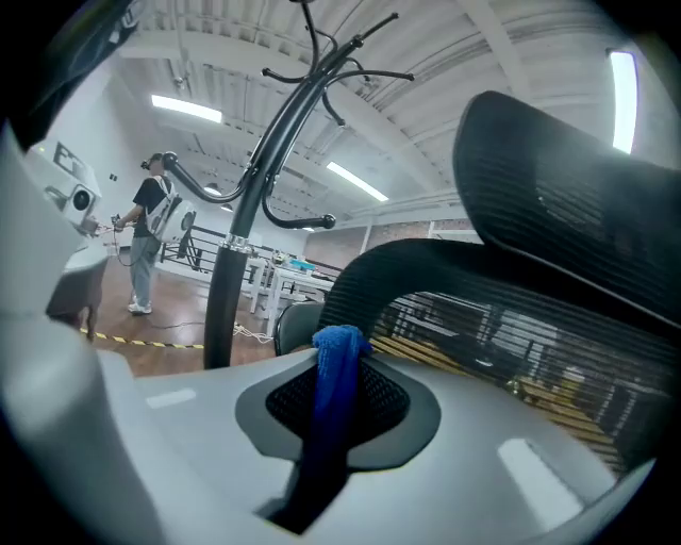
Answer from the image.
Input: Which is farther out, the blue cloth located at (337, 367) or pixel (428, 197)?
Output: Pixel (428, 197)
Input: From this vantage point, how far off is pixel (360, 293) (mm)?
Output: Approximately 130 mm
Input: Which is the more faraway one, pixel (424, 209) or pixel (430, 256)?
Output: Pixel (424, 209)
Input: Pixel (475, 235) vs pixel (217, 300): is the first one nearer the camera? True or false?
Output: False
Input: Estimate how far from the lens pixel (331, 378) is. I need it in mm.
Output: Approximately 81 mm
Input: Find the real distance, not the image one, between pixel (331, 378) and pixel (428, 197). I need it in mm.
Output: Approximately 3178 mm
